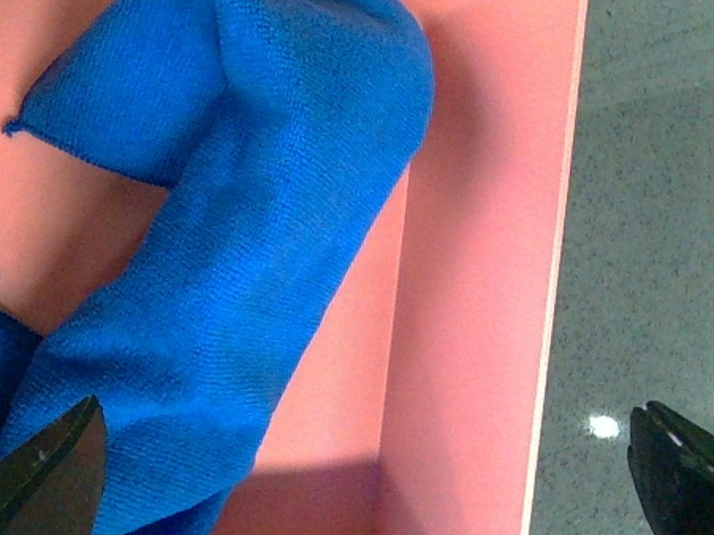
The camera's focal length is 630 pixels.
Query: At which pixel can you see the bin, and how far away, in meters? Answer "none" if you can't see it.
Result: (486, 255), 0.306 metres
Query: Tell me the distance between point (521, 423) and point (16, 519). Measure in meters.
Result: 0.233
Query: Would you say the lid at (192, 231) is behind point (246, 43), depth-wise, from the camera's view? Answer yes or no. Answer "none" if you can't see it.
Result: none
